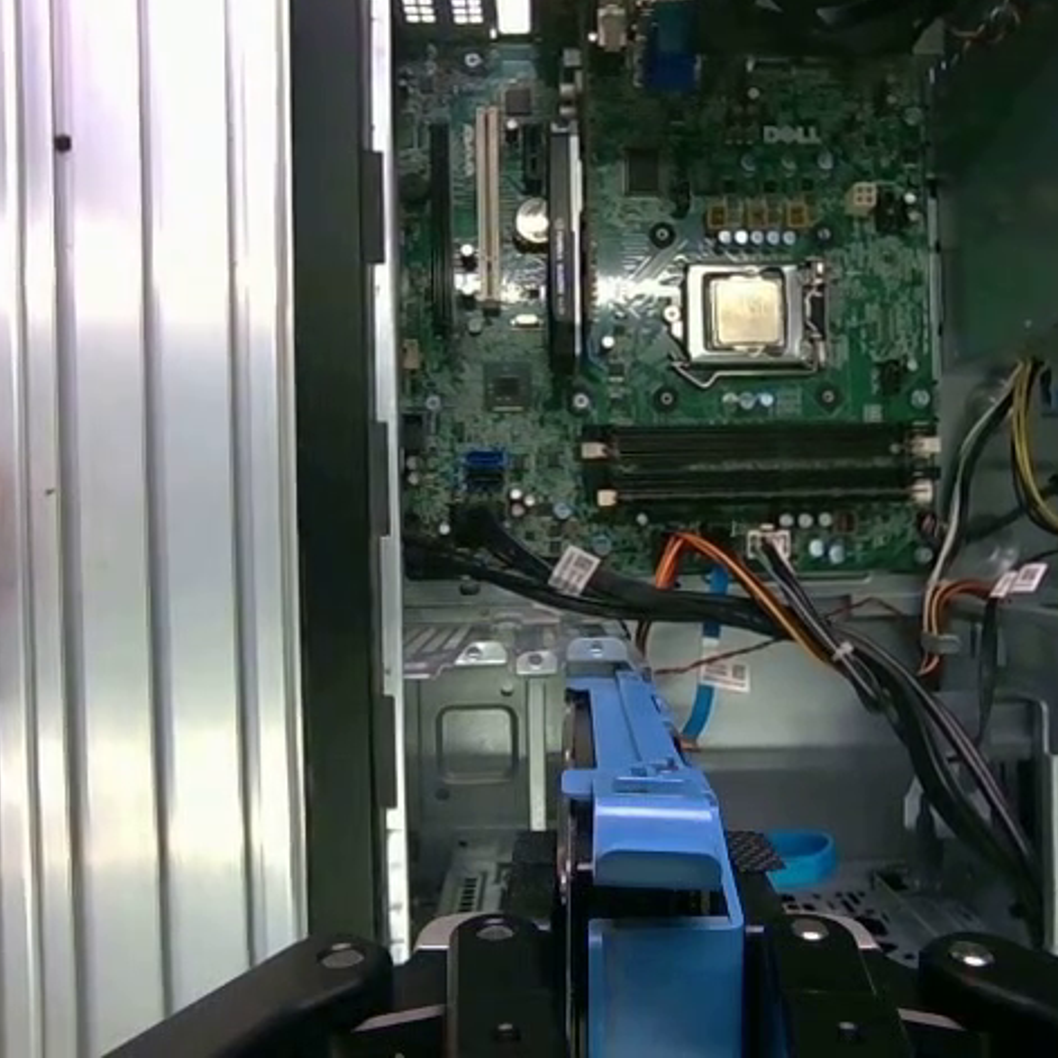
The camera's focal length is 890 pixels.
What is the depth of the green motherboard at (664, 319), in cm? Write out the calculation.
Actual span ≈ 20.3 cm
Endpoints: (664, 90), (664, 531)
Span in pixels = 531 - 90 = 441 px
Distance = focal length × actual span / span in pixels = 890 × 20.3 / 441 = 41.0 cm
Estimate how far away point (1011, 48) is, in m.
0.352
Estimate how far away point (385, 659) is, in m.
0.249
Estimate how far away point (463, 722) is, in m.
0.417
